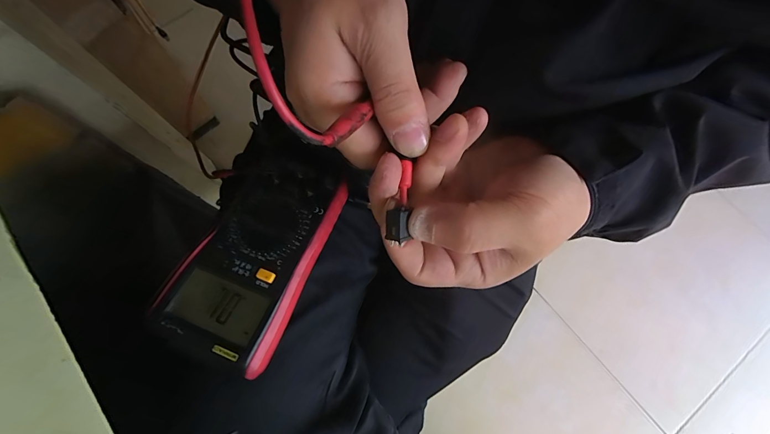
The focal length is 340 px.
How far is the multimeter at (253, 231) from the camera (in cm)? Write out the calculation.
Opposite edges: (320, 146), (196, 359)
Physical span ≈ 19.3 cm
Span in the image = sqrt((320 - 196)^2 + (359 - 146)^2) = 246 px
Distance = focal length * physical span / span in the image = 340 * 19.3 / 246 = 26.7 cm
